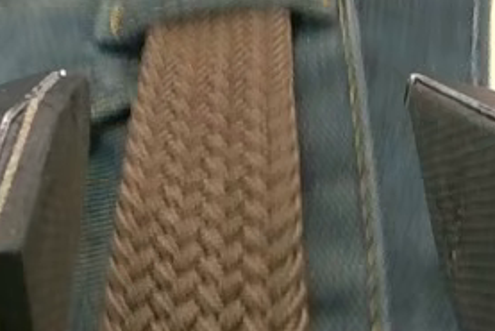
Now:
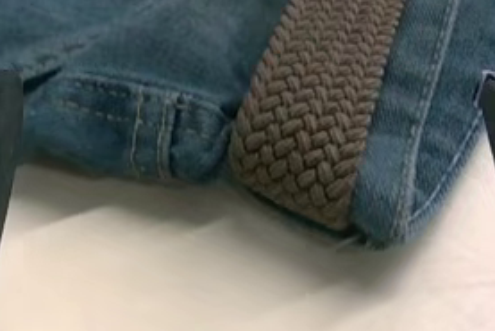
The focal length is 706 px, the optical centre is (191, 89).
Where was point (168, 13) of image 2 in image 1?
out of view
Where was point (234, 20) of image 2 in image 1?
hidden
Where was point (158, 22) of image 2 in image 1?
out of view
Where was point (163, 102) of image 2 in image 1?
out of view
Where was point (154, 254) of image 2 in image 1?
out of view
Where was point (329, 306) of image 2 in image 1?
out of view
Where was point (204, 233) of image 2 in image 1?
out of view
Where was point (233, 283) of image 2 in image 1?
out of view
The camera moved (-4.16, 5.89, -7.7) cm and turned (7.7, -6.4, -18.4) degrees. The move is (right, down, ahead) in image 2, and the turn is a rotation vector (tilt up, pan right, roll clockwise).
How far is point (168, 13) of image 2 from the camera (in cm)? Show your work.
Same point in image 1: out of view, so can't triangulate
Depth ≈ 20.6 cm
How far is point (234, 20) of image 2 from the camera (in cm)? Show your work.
Same point in image 1: hidden, so can't triangulate
Depth ≈ 20.2 cm
